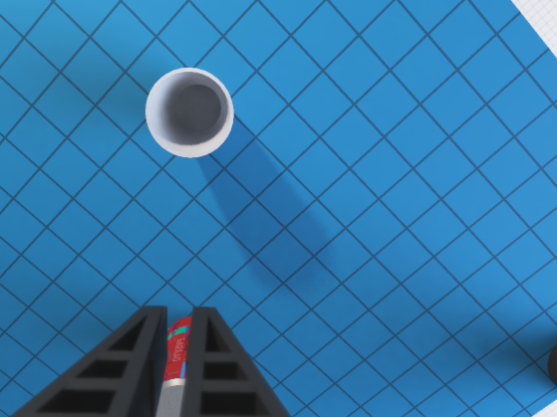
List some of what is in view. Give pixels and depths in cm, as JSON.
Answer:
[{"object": "cup", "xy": [189, 112], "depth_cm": 45.5}]

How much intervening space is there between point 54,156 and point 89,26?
0.139 meters

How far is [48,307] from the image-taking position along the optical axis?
19.90 inches

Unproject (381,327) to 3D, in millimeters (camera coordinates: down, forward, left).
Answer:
(140, 546, -118)

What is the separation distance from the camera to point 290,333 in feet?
1.769

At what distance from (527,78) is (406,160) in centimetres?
13.9

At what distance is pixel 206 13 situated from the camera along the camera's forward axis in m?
0.435

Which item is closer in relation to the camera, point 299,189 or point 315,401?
point 299,189

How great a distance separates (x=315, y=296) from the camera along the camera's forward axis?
52.8 centimetres

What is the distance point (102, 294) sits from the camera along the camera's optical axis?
0.506 meters

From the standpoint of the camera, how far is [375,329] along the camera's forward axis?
546 mm

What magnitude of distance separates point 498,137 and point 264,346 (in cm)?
34.4

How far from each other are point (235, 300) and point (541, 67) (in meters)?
0.397

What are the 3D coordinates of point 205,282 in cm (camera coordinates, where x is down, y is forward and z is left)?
(8.5, 51.3, 8.4)

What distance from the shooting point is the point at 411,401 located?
0.578 metres

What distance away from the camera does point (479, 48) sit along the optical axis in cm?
46.7
